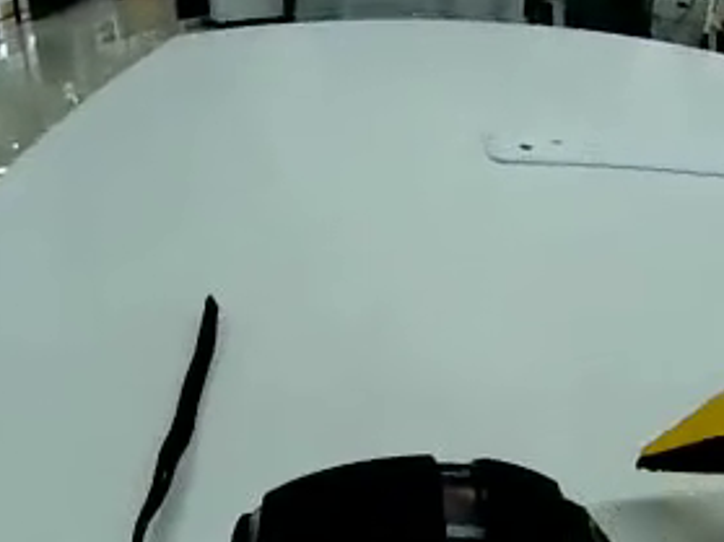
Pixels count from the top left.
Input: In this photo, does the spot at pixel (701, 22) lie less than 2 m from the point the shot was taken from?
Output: No.
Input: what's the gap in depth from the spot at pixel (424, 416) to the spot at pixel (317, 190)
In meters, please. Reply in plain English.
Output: Roughly 0.152 m farther from the camera.
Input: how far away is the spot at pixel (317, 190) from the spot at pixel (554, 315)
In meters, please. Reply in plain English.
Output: Best guess: 0.179 m.
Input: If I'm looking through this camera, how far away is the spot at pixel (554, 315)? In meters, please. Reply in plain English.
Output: Close to 0.254 m.
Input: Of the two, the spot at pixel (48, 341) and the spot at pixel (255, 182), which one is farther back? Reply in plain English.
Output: That's the spot at pixel (255, 182).
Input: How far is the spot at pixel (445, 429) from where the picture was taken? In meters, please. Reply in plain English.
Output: Its depth is about 0.203 m.
